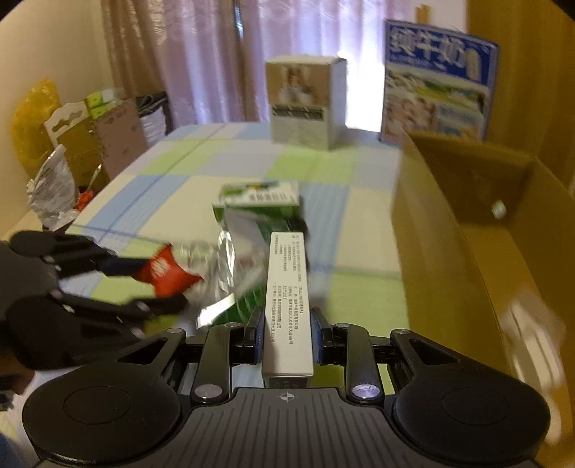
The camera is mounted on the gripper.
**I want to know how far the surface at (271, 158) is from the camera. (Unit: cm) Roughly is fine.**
It's about 49 cm away.

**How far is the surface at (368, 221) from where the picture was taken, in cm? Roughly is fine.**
Approximately 35 cm.

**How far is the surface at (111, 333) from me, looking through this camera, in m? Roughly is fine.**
The surface at (111, 333) sits about 0.13 m away.

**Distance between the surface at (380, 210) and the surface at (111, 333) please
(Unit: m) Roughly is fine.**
Just about 0.35 m.

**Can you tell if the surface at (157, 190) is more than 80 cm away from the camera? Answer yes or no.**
No.

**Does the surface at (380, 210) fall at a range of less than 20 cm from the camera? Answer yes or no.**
No.

